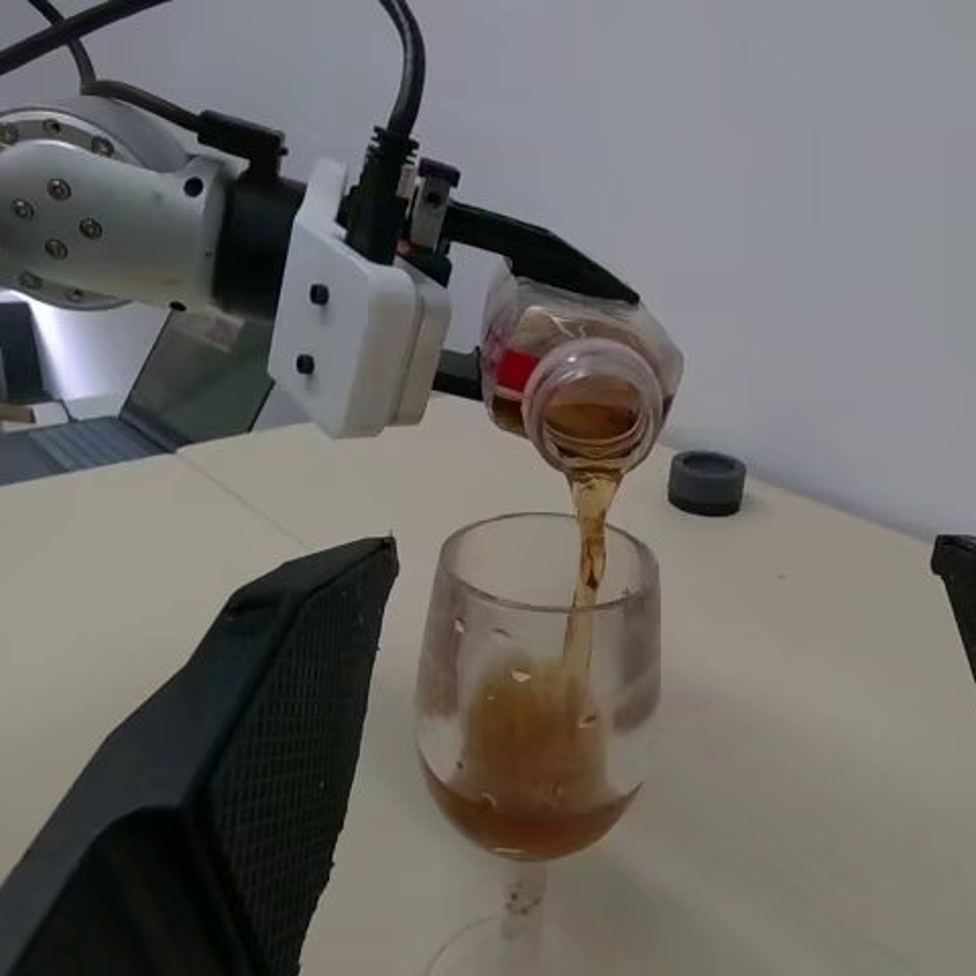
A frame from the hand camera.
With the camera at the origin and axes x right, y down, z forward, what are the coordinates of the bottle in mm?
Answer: -1, -29, 197
